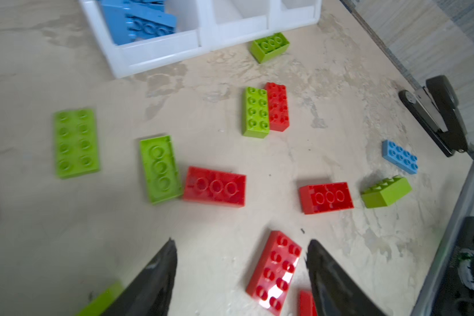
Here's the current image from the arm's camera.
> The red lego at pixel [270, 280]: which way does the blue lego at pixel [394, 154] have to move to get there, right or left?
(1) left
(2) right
1
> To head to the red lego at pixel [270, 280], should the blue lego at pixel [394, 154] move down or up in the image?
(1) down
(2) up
1
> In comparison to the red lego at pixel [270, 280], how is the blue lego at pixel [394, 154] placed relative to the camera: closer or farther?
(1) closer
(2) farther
2
